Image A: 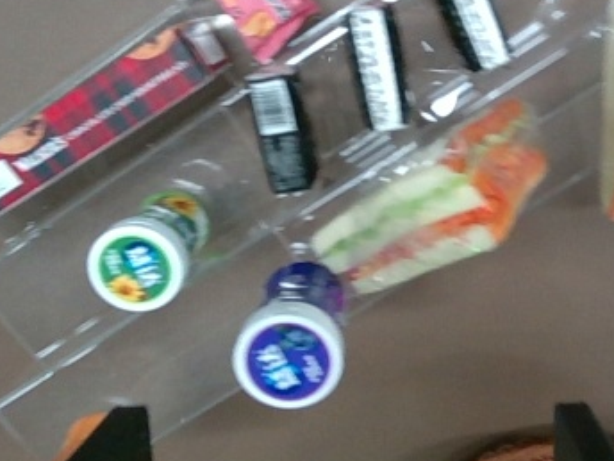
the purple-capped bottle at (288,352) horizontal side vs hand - left
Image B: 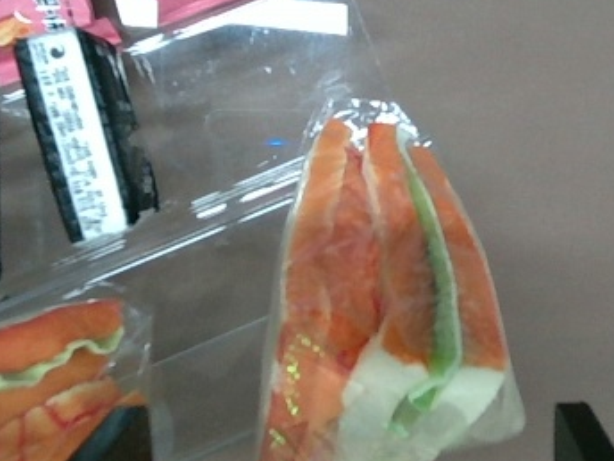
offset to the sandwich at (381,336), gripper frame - 0.5 cm right, 1.9 cm up and 0.4 cm back
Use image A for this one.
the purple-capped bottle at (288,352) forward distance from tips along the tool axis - 19.1 cm
